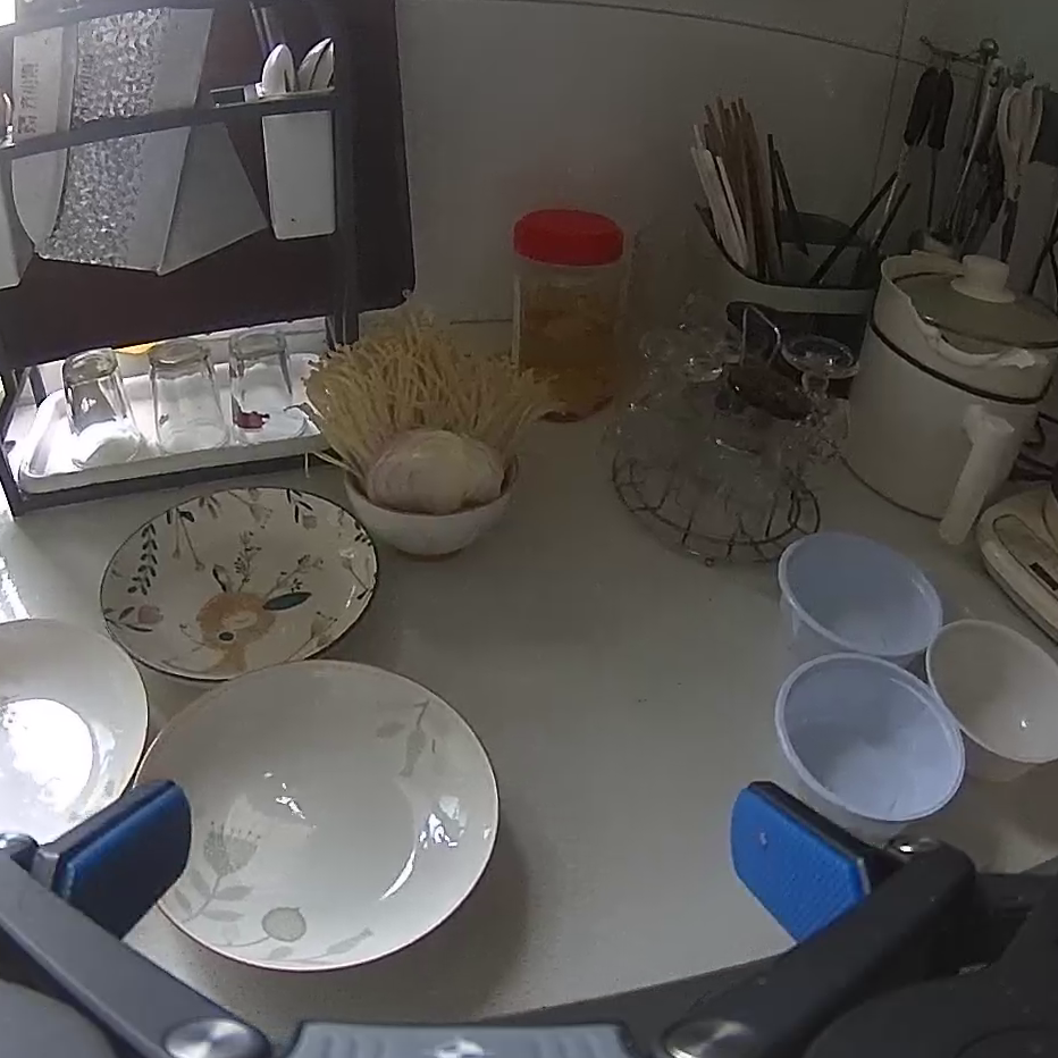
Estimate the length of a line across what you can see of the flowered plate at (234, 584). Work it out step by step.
Physical span ≈ 18.4 cm
Edge pixels: (103, 616), (372, 544)
Apparent span = √((372 - 103)² + (616 - 544)²) = 278 px
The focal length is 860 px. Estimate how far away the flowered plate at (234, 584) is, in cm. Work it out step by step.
Depth = focal length × physical span / apparent span = 860 × 18.4 / 278 = 56.9 cm
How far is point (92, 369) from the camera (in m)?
0.636
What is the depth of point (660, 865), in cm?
42.7
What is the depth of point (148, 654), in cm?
50.5
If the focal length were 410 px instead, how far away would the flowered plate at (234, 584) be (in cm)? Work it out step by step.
Depth = focal length × physical span / apparent span = 410 × 18.4 / 278 = 27.1 cm
